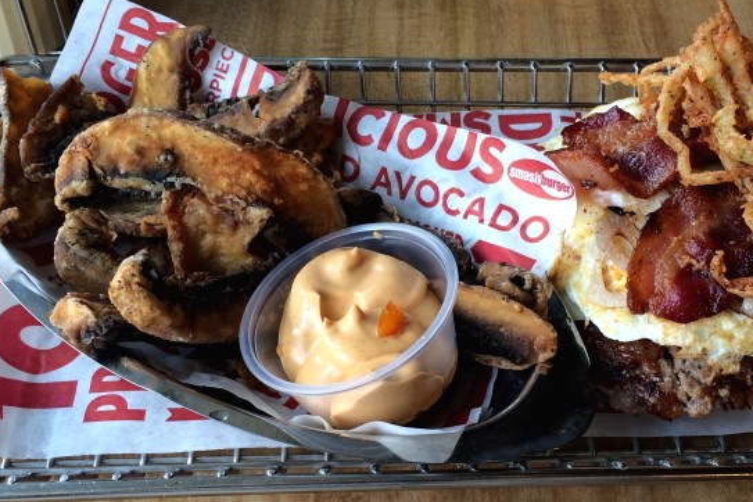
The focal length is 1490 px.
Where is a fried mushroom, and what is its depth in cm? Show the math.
Location: (197, 167)
Edge pixels: (70, 144), (336, 194)
Size in the image = sqrt((336 - 70)**2 + (194 - 144)**2) = 271 px
True size ~ 8.3 cm
Distance from the camera = focal length * true size / size in the image = 1490 * 8.3 / 271 = 45.6 cm
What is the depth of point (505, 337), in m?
0.441
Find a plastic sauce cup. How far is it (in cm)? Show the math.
Location: (387, 380)
Edge pixels: (251, 369), (454, 303)
Size in the image = sqrt((454 - 251)**2 + (369 - 303)**2) = 213 px
True size ~ 6.3 cm
Distance from the camera = focal length * true size / size in the image = 1490 * 6.3 / 213 = 44.1 cm
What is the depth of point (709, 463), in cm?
43.3
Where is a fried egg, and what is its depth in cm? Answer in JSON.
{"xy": [703, 336], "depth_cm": 45.0}
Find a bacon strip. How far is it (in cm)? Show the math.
Location: (689, 254)
Edge pixels: (651, 312), (734, 187)
Size in the image = sqrt((734 - 651)**2 + (312 - 187)**2) = 150 px
True size ~ 4.6 cm
Distance from the camera = focal length * true size / size in the image = 1490 * 4.6 / 150 = 45.7 cm
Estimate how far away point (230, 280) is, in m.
0.452
